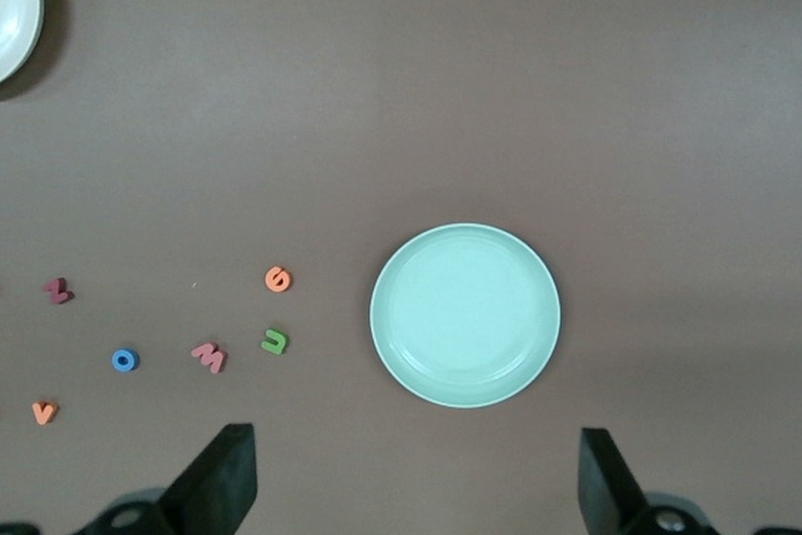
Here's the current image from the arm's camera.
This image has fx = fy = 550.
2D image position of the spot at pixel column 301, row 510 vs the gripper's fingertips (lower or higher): Lower.
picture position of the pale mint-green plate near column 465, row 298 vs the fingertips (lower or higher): Higher.
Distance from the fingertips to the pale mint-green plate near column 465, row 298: 42.9 centimetres.
